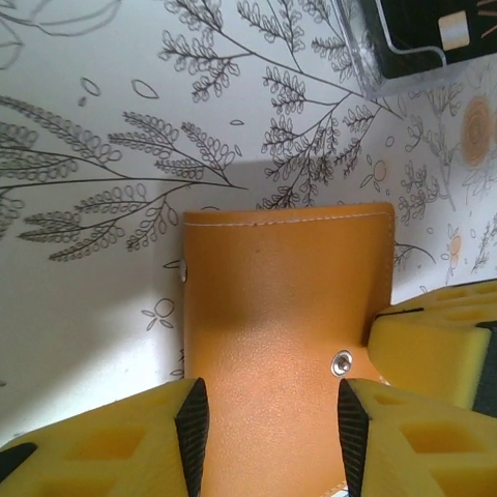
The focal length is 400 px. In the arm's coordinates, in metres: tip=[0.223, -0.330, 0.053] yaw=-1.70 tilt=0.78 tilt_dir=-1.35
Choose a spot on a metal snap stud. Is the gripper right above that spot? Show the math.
Metal snap stud: pixel (342, 361)
Where the gripper would land: (216, 364)
Offset right in the picture ≈ 0.041 m
Offset up in the picture ≈ -0.010 m
Picture right, in the arm's axes = (cos(yaw), sin(yaw)) = (cos(-1.70), sin(-1.70)) = (-0.129, -0.992)
Picture up, in the arm's axes = (-sin(yaw), cos(yaw)) = (0.992, -0.129)
Move = offset right · picture right + offset up · picture up = 0.041 · (-0.129, -0.992) + (-0.010) · (0.992, -0.129) = (-0.015, -0.039) m
Target = tip + move = (0.223, -0.330) + (-0.015, -0.039) = (0.208, -0.369) m
Distance to move = √((-0.015)² + (-0.039)²) = 0.042 m
Lined up (within 0.02 m)? 0.042 ≥ 0.02, so no
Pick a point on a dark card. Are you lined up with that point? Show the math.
Dark card: pixel (458, 26)
Where the gripper would land: (216, 364)
Offset right in the picture ≈ 0.087 m
Offset up in the picture ≈ 0.097 m
Picture right, in the arm's axes = (cos(yaw), sin(yaw)) = (cos(-1.70), sin(-1.70)) = (-0.129, -0.992)
Picture up, in the arm's axes = (-sin(yaw), cos(yaw)) = (0.992, -0.129)
Move = offset right · picture right + offset up · picture up = 0.087 · (-0.129, -0.992) + 0.097 · (0.992, -0.129) = (0.085, -0.099) m
Target = tip + move = (0.223, -0.330) + (0.085, -0.099) = (0.308, -0.429) m
Distance to move = √(0.085² + (-0.099)²) = 0.130 m
Lined up (within 0.02 m)? 0.130 ≥ 0.02, so no
